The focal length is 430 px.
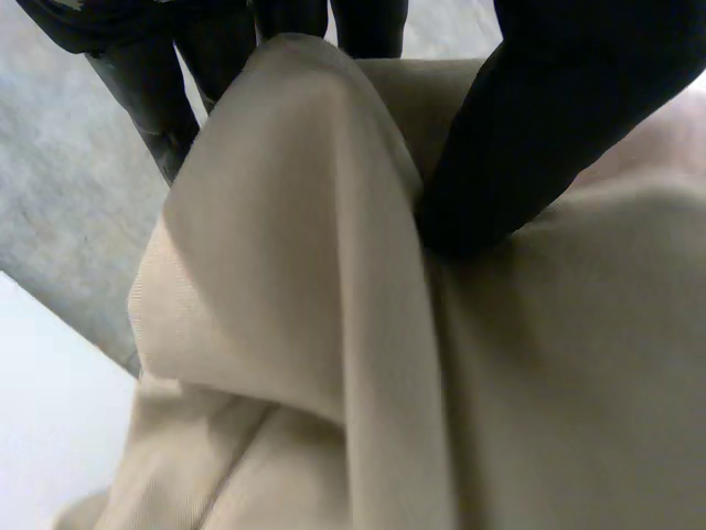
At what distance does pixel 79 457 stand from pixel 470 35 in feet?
1.955

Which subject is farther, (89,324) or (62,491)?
(89,324)

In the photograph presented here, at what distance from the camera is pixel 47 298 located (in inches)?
17.01

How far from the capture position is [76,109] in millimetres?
418

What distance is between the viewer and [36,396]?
378mm

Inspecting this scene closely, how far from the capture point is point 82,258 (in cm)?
43.5

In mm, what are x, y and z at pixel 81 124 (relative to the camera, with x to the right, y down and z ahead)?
(-267, -141, 420)

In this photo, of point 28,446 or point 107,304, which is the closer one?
point 28,446

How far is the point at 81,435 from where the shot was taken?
0.387 meters

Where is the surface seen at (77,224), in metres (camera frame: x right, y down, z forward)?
(-0.277, -0.044, 0.430)

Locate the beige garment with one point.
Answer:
(299, 277)

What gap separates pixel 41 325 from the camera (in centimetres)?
40.8

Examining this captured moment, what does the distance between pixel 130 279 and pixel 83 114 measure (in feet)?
0.552

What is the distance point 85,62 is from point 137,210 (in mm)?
147

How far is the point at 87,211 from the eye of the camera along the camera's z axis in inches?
16.97

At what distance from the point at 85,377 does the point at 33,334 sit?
2.39 inches

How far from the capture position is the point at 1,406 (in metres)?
0.359
